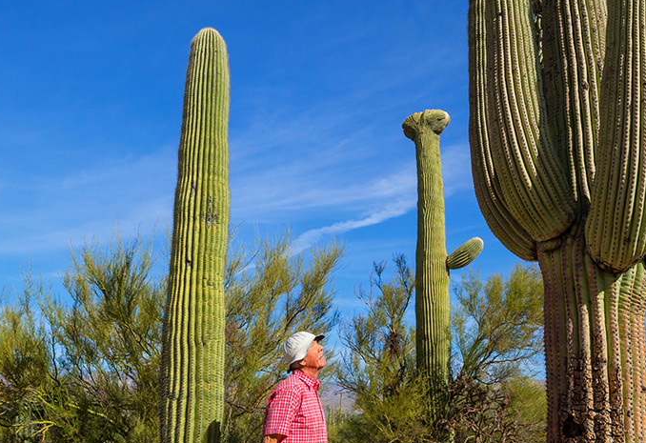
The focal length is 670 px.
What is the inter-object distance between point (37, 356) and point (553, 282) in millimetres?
5980

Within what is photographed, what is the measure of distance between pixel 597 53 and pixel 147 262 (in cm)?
577

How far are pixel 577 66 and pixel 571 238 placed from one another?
3.78 ft

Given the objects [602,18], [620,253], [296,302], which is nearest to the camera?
[620,253]

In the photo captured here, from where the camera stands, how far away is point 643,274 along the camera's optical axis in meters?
3.83

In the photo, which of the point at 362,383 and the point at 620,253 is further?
the point at 362,383

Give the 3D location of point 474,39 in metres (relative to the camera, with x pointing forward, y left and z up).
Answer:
(4.76, -1.07, 1.24)

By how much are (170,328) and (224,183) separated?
4.30ft

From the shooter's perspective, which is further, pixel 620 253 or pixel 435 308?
pixel 435 308

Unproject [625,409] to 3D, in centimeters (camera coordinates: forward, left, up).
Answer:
(349, -170, -105)

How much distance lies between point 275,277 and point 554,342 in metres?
5.72

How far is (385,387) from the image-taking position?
32.7ft

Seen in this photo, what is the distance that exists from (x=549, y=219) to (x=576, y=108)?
76 centimetres

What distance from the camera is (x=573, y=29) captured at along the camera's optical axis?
4379mm

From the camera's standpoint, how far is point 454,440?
8.97 metres

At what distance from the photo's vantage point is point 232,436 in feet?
23.7

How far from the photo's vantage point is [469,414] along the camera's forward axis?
29.8ft

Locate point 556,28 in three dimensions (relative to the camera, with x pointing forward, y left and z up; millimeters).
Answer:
(4457, -1549, 1247)

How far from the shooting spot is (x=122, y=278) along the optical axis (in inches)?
318

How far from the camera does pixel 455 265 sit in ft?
34.0

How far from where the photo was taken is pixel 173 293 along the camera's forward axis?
207 inches

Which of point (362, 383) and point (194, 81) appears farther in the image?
point (362, 383)

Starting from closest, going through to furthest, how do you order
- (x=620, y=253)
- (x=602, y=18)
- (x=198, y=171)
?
1. (x=620, y=253)
2. (x=602, y=18)
3. (x=198, y=171)
